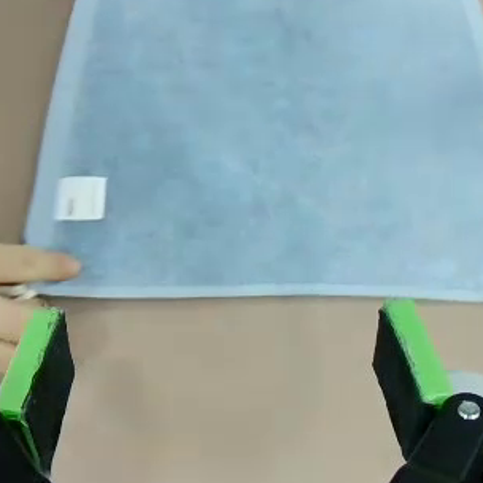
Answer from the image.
Ignoring how they appear in the image, which is smaller: the light blue towel at (282, 99) or the white tag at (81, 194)?
Answer:
white tag
With the light blue towel at (282, 99) as the reference, is the white tag down or up on screen?
Answer:
down
The light blue towel at (282, 99): which way does the white tag have to move to get there, right or left?
Answer:
right
